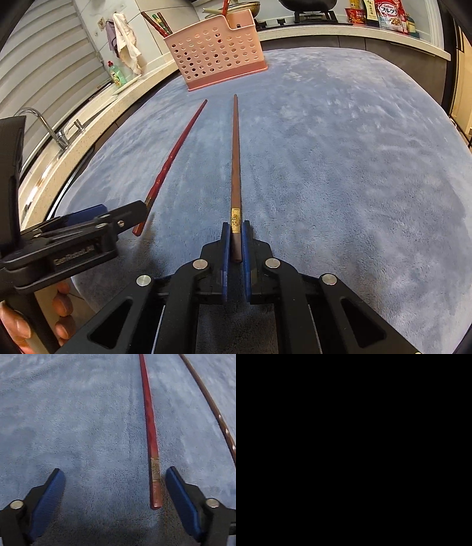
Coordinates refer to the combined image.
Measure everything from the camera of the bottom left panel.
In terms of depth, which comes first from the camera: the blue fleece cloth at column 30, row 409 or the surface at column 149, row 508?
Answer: the surface at column 149, row 508
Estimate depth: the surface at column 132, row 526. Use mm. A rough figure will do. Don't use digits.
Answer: one hundred fourteen millimetres
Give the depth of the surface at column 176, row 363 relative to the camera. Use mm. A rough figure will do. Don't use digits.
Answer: one hundred ninety-eight millimetres
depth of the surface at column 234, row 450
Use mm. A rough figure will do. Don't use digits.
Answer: one hundred forty-six millimetres
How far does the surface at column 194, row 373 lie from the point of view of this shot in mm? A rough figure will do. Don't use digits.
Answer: one hundred ninety-two millimetres
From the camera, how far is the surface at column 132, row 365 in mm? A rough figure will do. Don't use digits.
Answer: one hundred eighty-seven millimetres
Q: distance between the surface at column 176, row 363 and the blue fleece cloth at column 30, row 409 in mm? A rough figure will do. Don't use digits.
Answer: one hundred eighty-nine millimetres
